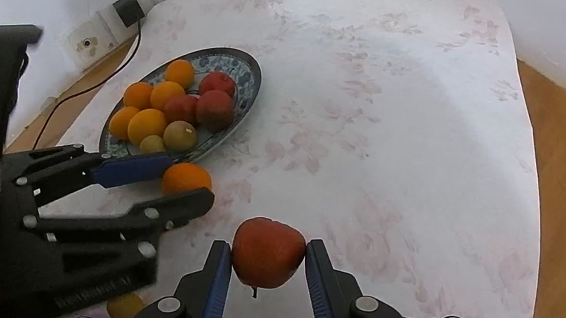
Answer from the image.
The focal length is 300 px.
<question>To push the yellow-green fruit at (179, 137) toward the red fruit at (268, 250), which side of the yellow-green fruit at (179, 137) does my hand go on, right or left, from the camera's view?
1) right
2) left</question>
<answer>2</answer>
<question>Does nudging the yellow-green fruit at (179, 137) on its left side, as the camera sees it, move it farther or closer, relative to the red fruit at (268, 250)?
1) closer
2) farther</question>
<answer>1</answer>
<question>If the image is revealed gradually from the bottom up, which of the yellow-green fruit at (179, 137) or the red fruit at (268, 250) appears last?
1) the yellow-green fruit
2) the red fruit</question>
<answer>1</answer>
